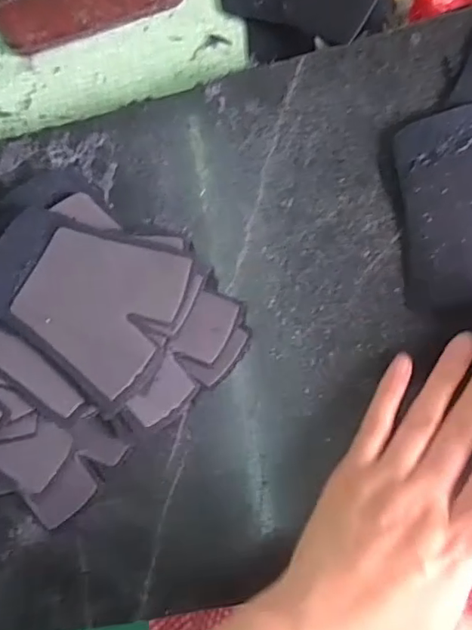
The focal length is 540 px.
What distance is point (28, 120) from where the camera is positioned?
369 mm

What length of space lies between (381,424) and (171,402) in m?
0.114

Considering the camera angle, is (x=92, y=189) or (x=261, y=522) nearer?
(x=261, y=522)

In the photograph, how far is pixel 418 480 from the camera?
25.6cm

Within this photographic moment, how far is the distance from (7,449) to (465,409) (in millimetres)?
241

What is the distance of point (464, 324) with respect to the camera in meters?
0.283

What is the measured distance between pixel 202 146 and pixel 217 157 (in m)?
0.012

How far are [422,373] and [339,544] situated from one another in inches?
3.87

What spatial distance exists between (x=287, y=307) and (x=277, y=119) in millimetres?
110

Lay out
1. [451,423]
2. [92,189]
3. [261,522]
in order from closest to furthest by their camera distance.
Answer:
[451,423], [261,522], [92,189]

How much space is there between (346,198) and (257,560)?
0.685ft

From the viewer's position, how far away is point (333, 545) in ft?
0.815

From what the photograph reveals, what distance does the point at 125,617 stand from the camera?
304 mm

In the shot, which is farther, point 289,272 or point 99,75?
point 99,75

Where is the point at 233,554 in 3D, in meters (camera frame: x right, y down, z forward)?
(-0.001, 0.133, 0.296)

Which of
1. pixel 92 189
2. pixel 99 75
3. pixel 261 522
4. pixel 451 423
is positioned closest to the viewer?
pixel 451 423

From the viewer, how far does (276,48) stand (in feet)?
1.130

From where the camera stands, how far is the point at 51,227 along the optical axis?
0.286 metres

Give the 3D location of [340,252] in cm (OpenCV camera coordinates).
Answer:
(6.0, -3.5, 30.4)

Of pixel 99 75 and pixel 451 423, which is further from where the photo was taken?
pixel 99 75

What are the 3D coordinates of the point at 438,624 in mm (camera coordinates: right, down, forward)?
(89, 136, 230)

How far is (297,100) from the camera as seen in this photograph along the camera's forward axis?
31.3 centimetres

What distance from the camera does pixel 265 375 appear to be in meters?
0.304
